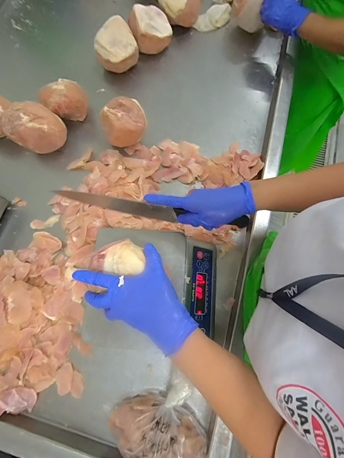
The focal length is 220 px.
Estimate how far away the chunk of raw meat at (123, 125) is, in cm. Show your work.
Edge pixels: (123, 96), (123, 148)
Physical span across the view ~ 13.9 cm
Apparent span = 148 - 96 = 52 px
Distance = focal length * physical span / apparent span = 220 * 13.9 / 52 = 58.8 cm
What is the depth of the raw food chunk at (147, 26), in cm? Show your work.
Edge pixels: (150, 5), (150, 54)
Physical span across the view ~ 15.6 cm
Apparent span = 54 - 5 = 49 px
Distance = focal length * physical span / apparent span = 220 * 15.6 / 49 = 70.0 cm
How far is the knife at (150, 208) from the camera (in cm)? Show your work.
Edge pixels: (55, 192), (249, 221)
Physical span across the view ~ 37.1 cm
Apparent span = sqrt((249 - 55)**2 + (221 - 192)**2) = 196 px
Distance = focal length * physical span / apparent span = 220 * 37.1 / 196 = 41.6 cm
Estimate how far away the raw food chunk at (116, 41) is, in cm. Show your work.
Edge pixels: (105, 21), (129, 69)
Physical span across the view ~ 16.2 cm
Apparent span = sqrt((129 - 105)**2 + (69 - 21)**2) = 54 px
Distance = focal length * physical span / apparent span = 220 * 16.2 / 54 = 66.0 cm
